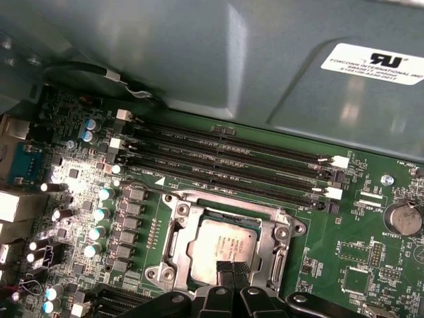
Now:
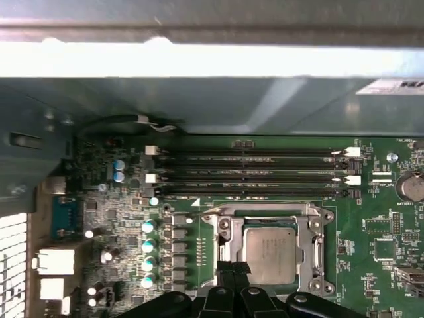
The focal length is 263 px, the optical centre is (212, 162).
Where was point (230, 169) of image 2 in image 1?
[204, 153]
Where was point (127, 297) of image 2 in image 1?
[69, 262]
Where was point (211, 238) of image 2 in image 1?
[167, 222]
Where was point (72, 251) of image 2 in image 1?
[17, 198]
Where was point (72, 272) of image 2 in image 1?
[12, 220]
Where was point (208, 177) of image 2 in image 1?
[178, 157]
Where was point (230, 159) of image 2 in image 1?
[206, 144]
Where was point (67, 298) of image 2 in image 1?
[6, 246]
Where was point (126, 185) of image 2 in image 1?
[94, 147]
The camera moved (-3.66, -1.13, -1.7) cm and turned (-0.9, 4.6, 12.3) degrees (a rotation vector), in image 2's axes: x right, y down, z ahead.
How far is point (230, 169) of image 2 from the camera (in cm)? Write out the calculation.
Match in image 1: (204, 153)
Lens distortion: small
Corrected for the turn = (204, 153) rotated by (0.9, -4.6, -12.3) degrees = (181, 153)
Disparity in x = 181 - 230 = -49 px
Pixels from centre = 181 - 212 = -31 px
Depth = (focal length · move right - pixels from centre · move ahead) / disparity = (263 · (-3.66) - (-31) · (-1.7)) / (-49) = (-962.58 - 52.7) / (-49) = -1015.28 / (-49) = 20.7 cm
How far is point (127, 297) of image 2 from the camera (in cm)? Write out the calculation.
Match in image 1: (69, 262)
Lens distortion: small
Corrected for the turn = (69, 262) rotated by (0.9, -4.6, -12.3) degrees = (67, 293)
Disparity in x = 67 - 127 = -60 px
Pixels from centre = 67 - 212 = -145 px
Depth = (focal length · move right - pixels from centre · move ahead) / disparity = (263 · (-3.66) - (-145) · (-1.7)) / (-60) = (-962.58 - 246.5) / (-60) = -1209.08 / (-60) = 20.2 cm
